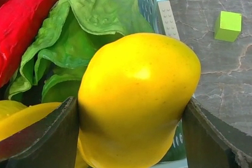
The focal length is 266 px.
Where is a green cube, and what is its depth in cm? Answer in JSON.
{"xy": [228, 25], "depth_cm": 30.3}
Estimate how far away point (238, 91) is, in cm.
29.8
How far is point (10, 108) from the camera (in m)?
0.147
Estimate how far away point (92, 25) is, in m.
0.163
